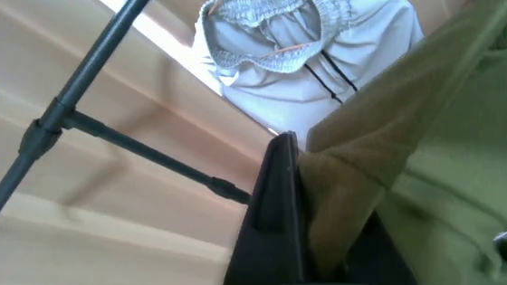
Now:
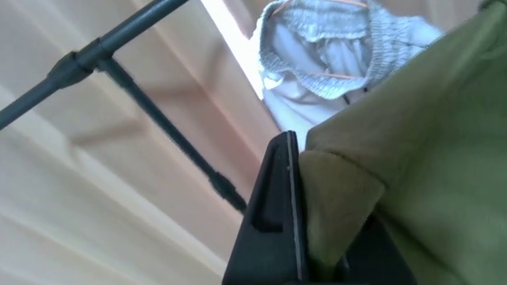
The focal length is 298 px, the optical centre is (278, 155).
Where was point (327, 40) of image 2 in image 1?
[268, 20]
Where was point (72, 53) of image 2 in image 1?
[35, 121]
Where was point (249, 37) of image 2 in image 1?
[190, 44]
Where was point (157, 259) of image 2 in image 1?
[185, 278]
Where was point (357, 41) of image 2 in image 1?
[296, 10]
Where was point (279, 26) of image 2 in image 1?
[217, 24]
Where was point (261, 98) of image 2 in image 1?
[222, 95]
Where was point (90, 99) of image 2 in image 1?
[63, 158]
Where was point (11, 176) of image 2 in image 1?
[15, 261]
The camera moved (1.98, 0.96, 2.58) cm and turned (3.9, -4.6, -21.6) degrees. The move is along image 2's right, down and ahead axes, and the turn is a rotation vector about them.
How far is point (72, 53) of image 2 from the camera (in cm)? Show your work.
Same point in image 1: (35, 121)
Lens distortion: small
With the camera's turn undone = (35, 121) rotated by (-3.9, 4.6, 21.6) degrees = (98, 66)
Disparity in x = 98 − 72 = 26 px
Pixels from centre = 98 − 278 = -180 px
Depth = (focal length × move right − pixels from centre × move ahead) ÷ disparity = (298 × 1.98 − (-180) × 2.58) ÷ 26 = (590.04 − (-464.4)) ÷ 26 = 1054.44 ÷ 26 = 40.6 cm
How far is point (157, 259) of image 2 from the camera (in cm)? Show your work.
Same point in image 1: (185, 278)
Lens distortion: small
With the camera's turn undone = (185, 278) rotated by (-3.9, 4.6, 21.6) degrees = (166, 259)
Disparity in x = 166 − 157 = 9 px, too small to triangulate
Estimated depth ≈ 93.8 cm
